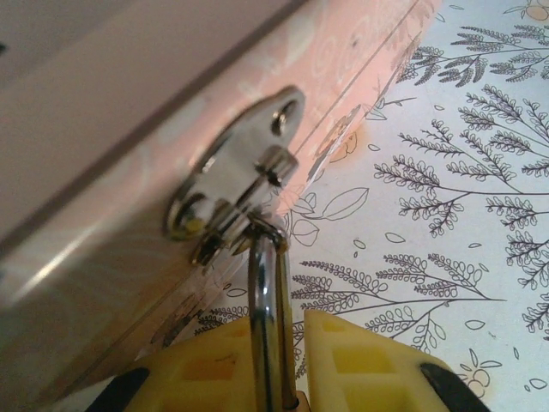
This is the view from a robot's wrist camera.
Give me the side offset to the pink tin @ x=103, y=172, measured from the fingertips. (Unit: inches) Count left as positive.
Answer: +0.9
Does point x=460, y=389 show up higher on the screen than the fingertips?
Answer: no
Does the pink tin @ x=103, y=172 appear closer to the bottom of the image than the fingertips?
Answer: no
